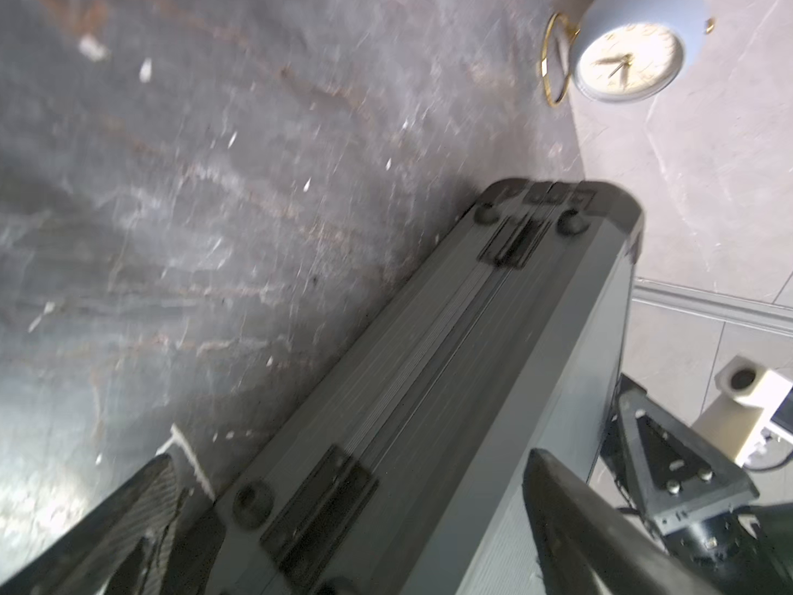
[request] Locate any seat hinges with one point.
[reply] I don't see the seat hinges anywhere in the frame.
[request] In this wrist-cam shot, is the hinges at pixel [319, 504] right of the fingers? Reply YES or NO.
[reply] NO
